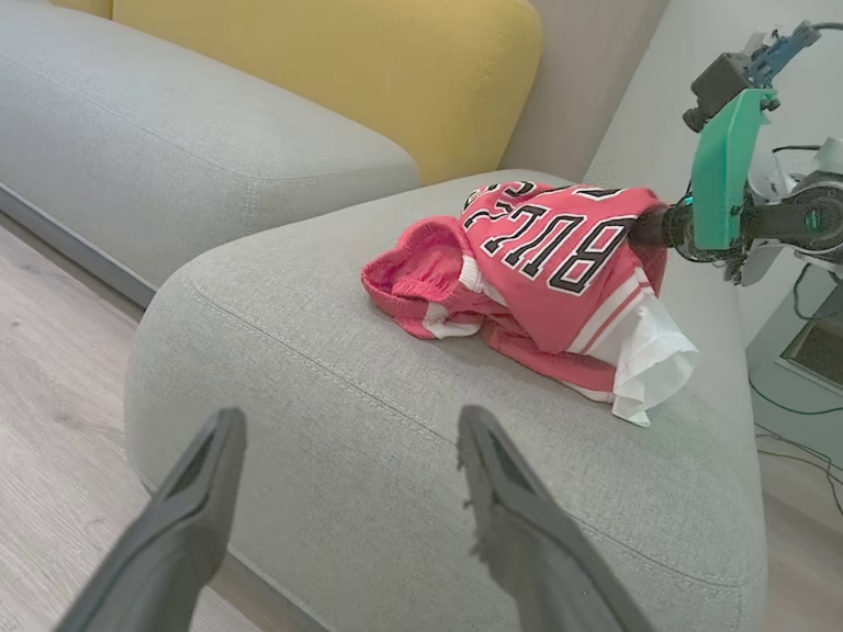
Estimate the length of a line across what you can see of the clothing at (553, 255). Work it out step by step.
Actual span ≈ 13.6 cm
Endpoints: (513, 358), (581, 185)
Span in pixels = √((581 - 513)² + (358 - 185)²) = 186 px
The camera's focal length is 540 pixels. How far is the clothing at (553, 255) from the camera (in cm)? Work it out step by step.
Distance from the camera = focal length × actual span / span in pixels = 540 × 13.6 / 186 = 39.5 cm
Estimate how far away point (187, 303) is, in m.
0.460
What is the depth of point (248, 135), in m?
0.799
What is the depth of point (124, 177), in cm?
79.1
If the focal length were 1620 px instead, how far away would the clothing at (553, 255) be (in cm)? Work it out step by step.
Distance from the camera = focal length × actual span / span in pixels = 1620 × 13.6 / 186 = 118.5 cm
